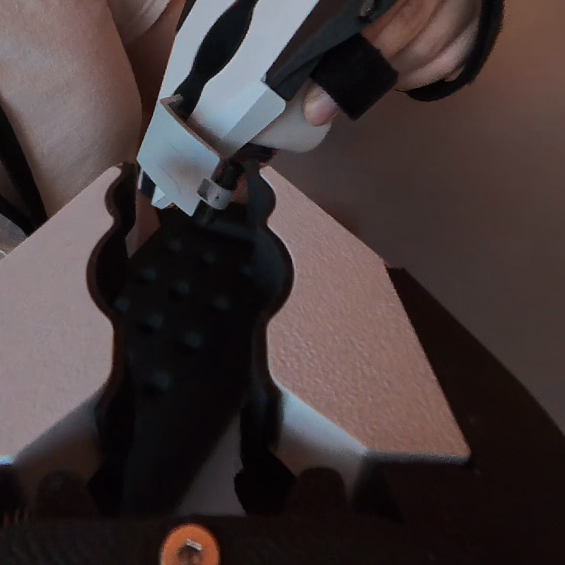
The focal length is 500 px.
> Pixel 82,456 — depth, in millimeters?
71 mm
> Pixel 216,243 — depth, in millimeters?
257 mm
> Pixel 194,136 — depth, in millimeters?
151 mm
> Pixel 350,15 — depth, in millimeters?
144 mm
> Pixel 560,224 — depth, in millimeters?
248 mm
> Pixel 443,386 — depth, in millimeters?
80 mm
